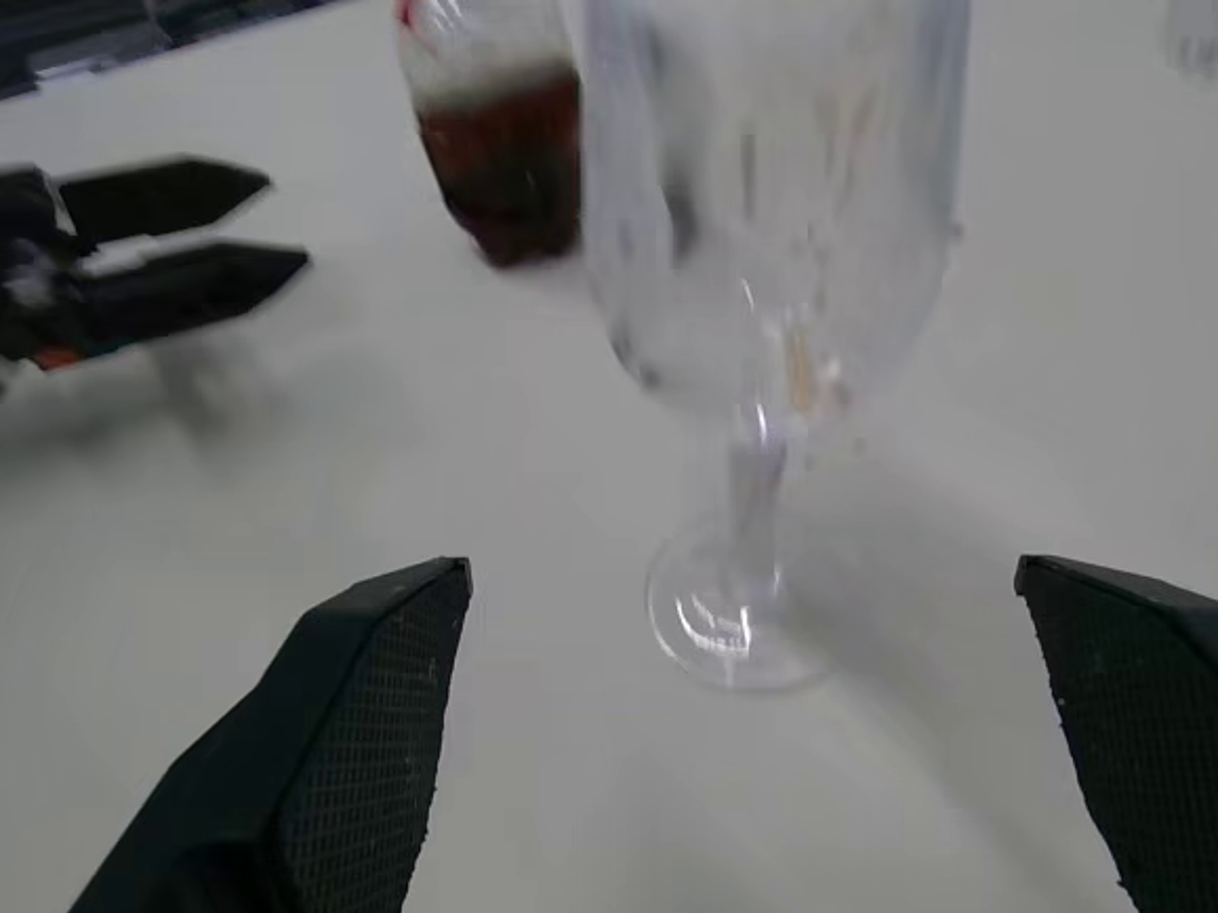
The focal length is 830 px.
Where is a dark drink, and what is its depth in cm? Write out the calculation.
Location: (501, 148)
Opposite edges: (496, 92), (537, 257)
Apparent size = √((537 - 496)² + (257 - 92)²) = 170 px
Real size ≈ 7.2 cm
Distance = focal length × real size / apparent size = 830 × 7.2 / 170 = 35.2 cm
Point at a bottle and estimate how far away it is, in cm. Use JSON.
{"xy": [489, 64], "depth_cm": 33.0}
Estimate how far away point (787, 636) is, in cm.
24.7
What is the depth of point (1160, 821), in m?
0.07
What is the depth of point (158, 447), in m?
0.33
